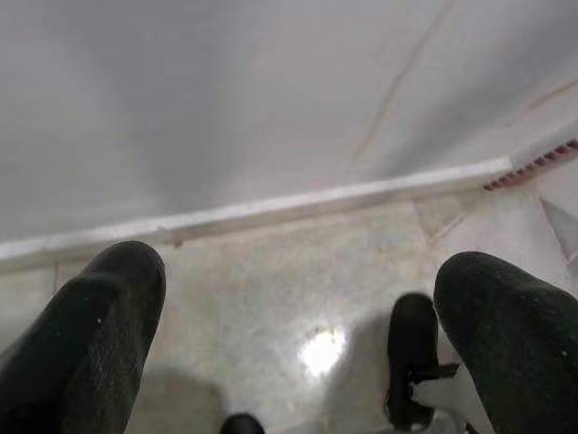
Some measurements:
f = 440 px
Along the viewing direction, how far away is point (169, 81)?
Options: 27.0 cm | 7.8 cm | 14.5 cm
27.0 cm
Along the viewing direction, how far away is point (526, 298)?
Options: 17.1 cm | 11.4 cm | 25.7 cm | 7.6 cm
7.6 cm
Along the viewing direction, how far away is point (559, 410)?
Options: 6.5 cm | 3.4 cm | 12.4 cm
6.5 cm
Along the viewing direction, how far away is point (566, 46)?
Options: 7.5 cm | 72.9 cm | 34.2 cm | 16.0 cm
34.2 cm
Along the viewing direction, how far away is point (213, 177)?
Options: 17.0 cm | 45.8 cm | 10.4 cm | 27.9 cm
45.8 cm
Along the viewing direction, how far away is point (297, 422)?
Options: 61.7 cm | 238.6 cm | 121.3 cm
61.7 cm
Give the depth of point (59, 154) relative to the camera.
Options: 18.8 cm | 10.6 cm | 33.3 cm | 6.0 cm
33.3 cm
